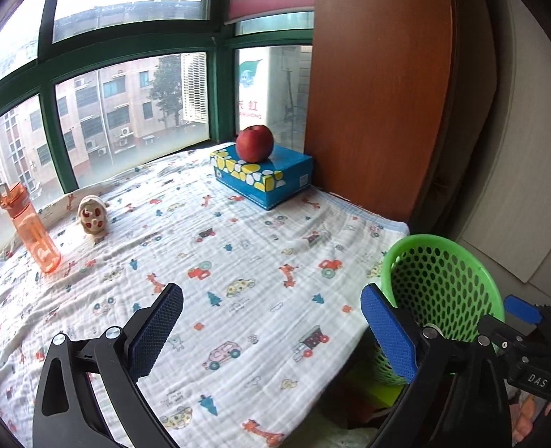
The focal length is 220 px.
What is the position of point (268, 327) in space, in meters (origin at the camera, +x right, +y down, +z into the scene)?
(-0.009, 0.140, 0.279)

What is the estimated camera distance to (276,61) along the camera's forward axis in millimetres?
828

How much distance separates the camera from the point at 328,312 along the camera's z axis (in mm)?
294

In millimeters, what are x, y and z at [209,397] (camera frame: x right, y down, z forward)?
(-78, 206, 195)

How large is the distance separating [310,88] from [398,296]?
20.01 inches

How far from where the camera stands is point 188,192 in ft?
1.806

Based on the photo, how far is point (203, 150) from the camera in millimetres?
738

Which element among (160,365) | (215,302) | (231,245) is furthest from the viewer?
(231,245)

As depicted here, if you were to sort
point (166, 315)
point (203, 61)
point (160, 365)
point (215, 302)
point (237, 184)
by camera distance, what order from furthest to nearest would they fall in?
point (203, 61), point (237, 184), point (215, 302), point (160, 365), point (166, 315)

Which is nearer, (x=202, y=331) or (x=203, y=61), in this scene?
(x=202, y=331)

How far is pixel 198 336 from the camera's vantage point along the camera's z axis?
0.264 meters

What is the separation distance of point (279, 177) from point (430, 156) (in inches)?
12.40

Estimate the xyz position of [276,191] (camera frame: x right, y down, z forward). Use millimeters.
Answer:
(2, -69, 475)

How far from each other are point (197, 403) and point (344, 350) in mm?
197

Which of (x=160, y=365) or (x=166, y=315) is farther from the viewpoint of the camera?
(x=160, y=365)

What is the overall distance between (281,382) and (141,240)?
37.6cm

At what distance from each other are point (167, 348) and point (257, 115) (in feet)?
3.411

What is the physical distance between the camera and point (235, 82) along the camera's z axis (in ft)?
2.409

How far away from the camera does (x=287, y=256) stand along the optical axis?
38.6cm

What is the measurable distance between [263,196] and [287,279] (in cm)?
19.8

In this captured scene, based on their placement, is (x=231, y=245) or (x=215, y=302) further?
(x=231, y=245)

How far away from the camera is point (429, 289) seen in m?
0.390

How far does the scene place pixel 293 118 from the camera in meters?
1.088
